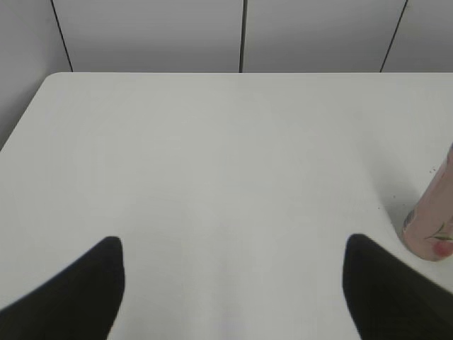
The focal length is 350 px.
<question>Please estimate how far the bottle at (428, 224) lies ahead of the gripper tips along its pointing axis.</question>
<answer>around 0.245 meters</answer>
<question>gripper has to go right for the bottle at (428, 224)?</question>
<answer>yes</answer>
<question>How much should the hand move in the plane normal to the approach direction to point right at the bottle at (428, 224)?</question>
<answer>right 0.223 meters and down 0.136 meters</answer>
